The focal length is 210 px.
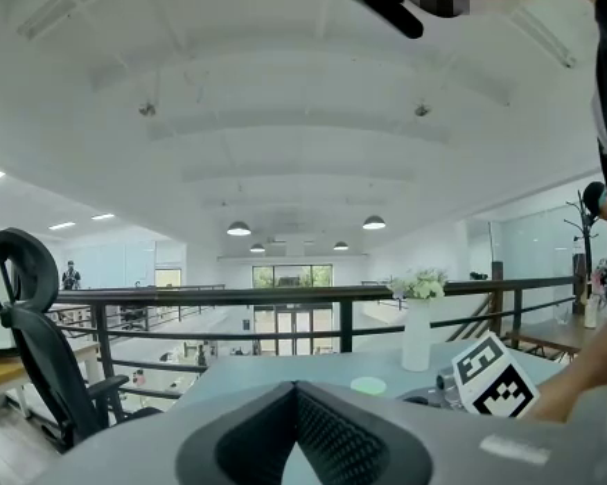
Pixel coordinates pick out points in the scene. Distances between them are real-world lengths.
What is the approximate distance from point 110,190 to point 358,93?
3.90 metres

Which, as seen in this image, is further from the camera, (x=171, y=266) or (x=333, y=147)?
(x=171, y=266)

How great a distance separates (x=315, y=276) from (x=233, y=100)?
16.635 feet

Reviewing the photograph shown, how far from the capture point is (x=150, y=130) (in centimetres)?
294.9

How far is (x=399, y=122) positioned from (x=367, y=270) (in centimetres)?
452.1

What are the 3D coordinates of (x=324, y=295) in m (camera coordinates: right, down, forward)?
(0.105, 0.252, 0.970)

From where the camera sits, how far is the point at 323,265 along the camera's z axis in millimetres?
6604

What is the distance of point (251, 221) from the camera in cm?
633.8

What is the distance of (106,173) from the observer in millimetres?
2320

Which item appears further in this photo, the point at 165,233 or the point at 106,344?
the point at 165,233

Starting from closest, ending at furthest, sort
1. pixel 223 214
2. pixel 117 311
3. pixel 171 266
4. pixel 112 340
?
pixel 112 340 → pixel 117 311 → pixel 171 266 → pixel 223 214

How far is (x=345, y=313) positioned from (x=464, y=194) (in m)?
4.09

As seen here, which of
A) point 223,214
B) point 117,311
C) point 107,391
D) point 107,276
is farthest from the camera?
point 223,214

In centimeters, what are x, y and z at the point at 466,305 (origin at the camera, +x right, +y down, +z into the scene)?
(249.1, 85.3, 266.0)

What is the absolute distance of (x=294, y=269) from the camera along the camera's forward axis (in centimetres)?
653.6

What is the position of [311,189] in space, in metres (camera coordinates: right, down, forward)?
(0.194, -1.338, 5.279)

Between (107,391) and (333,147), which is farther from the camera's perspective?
(333,147)

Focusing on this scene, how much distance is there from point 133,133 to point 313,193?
4.07m

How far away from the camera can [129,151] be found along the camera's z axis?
2.71 meters

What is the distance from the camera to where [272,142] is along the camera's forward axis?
3.81m

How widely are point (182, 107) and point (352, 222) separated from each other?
17.177 ft

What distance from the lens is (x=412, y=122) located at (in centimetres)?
325.3

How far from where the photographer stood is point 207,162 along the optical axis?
13.667ft
